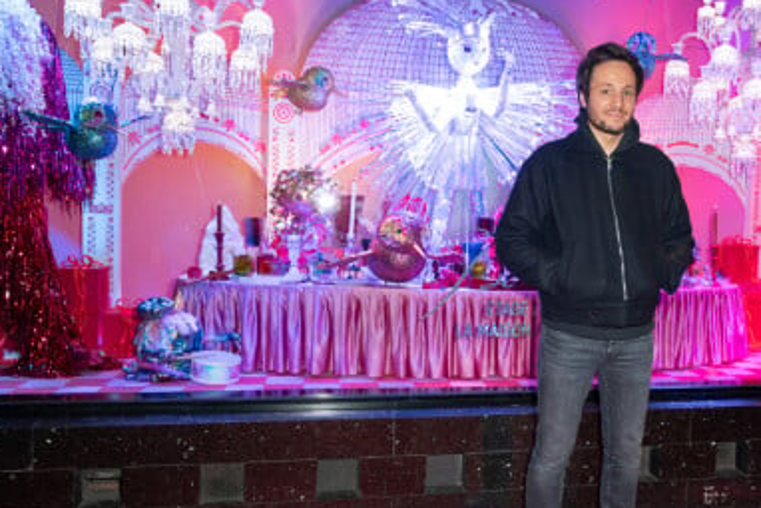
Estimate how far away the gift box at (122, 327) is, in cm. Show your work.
Edges: (121, 303), (120, 358)
True size ≈ 31.7 cm
Apparent size = √((121 - 120)² + (358 - 303)²) = 55 px
Focal length ≈ 700 px
Depth = focal length · true size / apparent size = 700 · 31.7 / 55 = 403.5 cm
